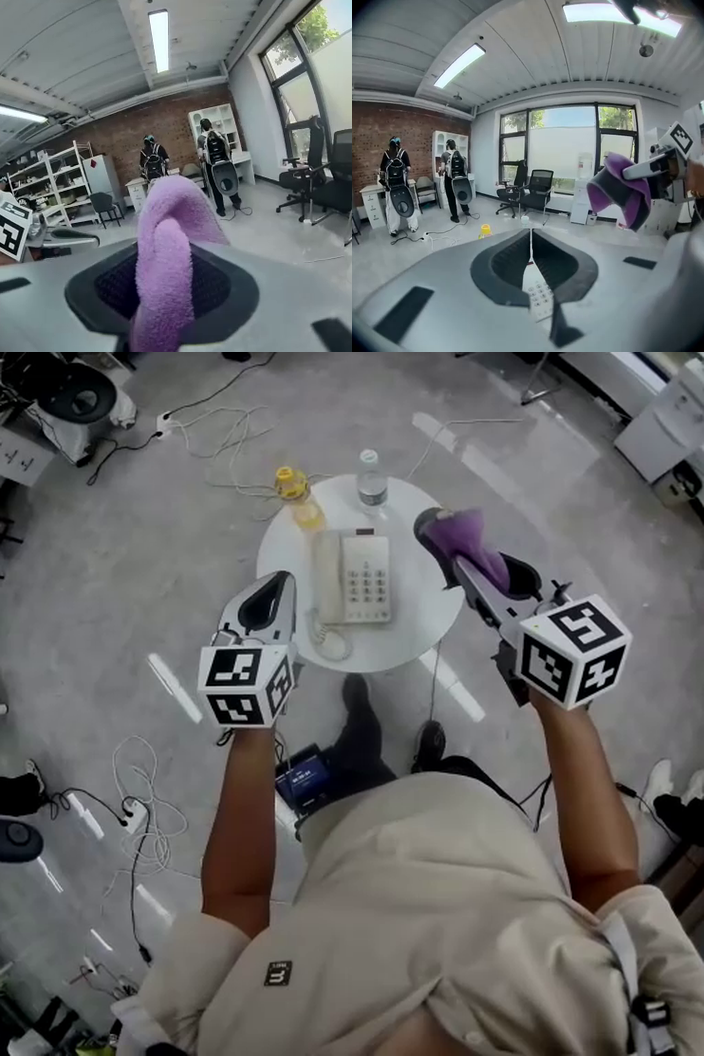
<question>Estimate depth: the surface at (x=189, y=118).
[a] 59cm [b] 314cm [c] 180cm [d] 103cm</question>
<answer>b</answer>
<question>Nearer to camera: the cloth at (x=164, y=283), or the surface at (x=162, y=135)?
[a] the surface at (x=162, y=135) [b] the cloth at (x=164, y=283)</question>
<answer>b</answer>
<question>Estimate, in the real 3D scene, the distance from the surface at (x=103, y=186) to the cloth at (x=164, y=283).
[a] 323cm [b] 689cm [c] 152cm</question>
<answer>a</answer>
<question>how far is it the surface at (x=106, y=237) to the surface at (x=86, y=114)
[a] 556cm [b] 316cm [c] 180cm</question>
<answer>b</answer>
<question>What distance is the surface at (x=122, y=148) from the camera at?
[a] 202cm [b] 338cm</question>
<answer>b</answer>
<question>Estimate how far from the lens the surface at (x=93, y=105) is.
[a] 603cm [b] 1186cm [c] 306cm [d] 156cm</question>
<answer>c</answer>
<question>Along the viewing direction, how far away is the surface at (x=103, y=186)?
[a] 135cm [b] 621cm [c] 290cm [d] 1330cm</question>
<answer>c</answer>
<question>Give me the range from the camera to the surface at (x=86, y=114).
[a] 322cm [b] 2006cm [c] 1090cm [d] 592cm</question>
<answer>a</answer>
